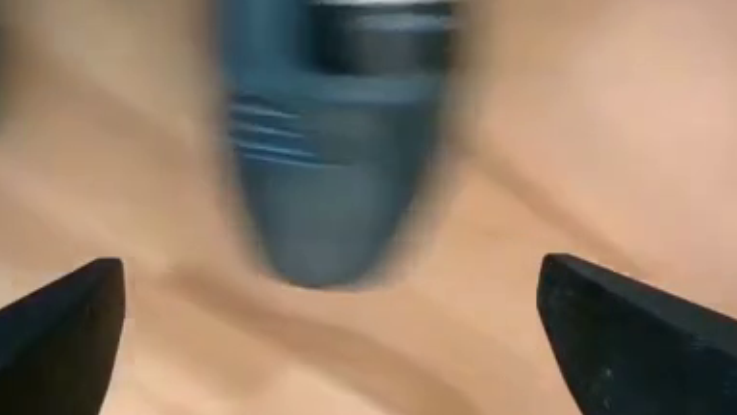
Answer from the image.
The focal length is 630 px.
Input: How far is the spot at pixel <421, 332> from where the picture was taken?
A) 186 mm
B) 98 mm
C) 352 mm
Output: A
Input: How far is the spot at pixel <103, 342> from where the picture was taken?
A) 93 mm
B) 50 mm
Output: A
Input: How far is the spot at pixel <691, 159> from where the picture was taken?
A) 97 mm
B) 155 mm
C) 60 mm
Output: B
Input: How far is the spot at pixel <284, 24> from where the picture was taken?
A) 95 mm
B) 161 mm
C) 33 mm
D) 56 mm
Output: A
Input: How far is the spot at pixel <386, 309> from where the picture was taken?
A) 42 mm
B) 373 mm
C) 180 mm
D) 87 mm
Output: C
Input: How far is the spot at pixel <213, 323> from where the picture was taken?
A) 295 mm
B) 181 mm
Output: B
